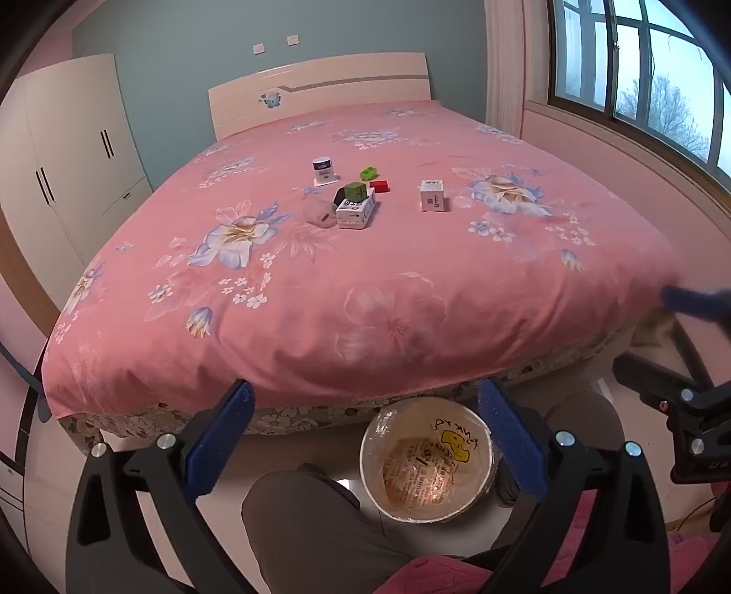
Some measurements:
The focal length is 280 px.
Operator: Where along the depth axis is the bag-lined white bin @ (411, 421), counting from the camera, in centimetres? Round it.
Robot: 58 cm from the camera.
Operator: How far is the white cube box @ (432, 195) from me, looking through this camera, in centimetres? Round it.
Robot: Approximately 49 cm.
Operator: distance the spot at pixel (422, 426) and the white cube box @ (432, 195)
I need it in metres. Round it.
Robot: 0.51 m or so.
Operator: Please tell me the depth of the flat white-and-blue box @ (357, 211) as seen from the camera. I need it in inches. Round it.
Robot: Estimated at 18 in.
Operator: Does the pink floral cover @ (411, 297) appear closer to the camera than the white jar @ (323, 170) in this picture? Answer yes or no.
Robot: Yes.
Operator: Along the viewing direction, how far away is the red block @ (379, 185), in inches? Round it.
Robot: 23 in or so.
